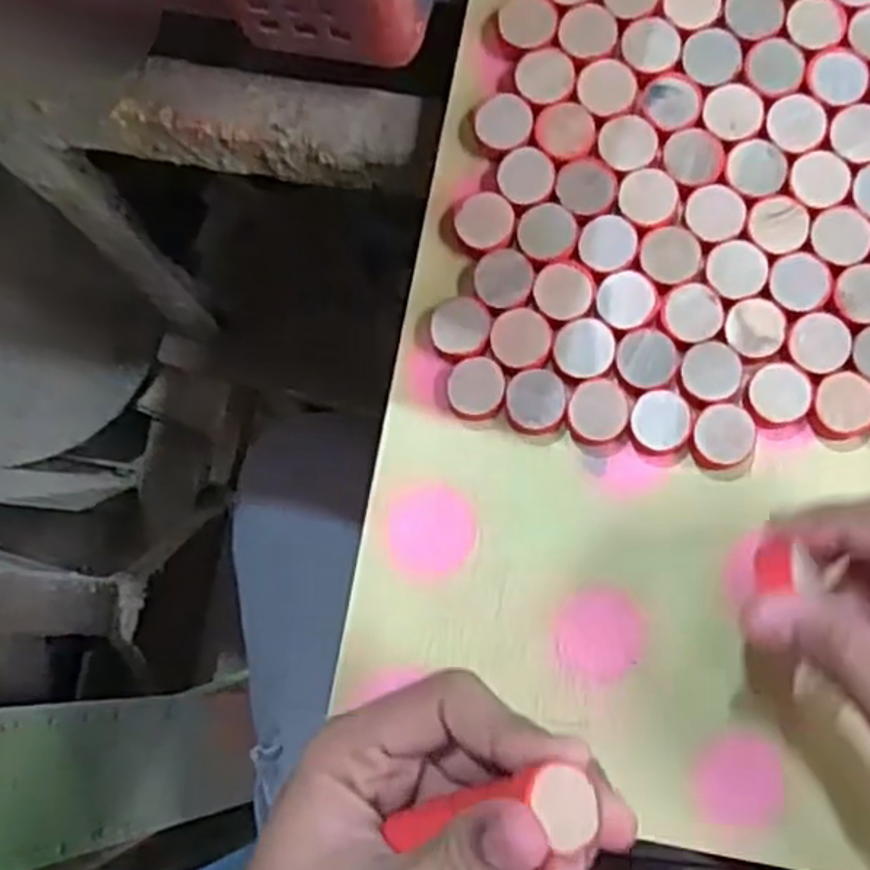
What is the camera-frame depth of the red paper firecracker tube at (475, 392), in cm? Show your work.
Opposite edges: (477, 356), (477, 421)
True size across the line of sight ≈ 2.4 cm
Size in the image = 421 − 356 = 65 px
Focal length ≈ 910 px
Depth = focal length × true size ÷ size in the image = 910 × 2.4 ÷ 65 = 33.6 cm
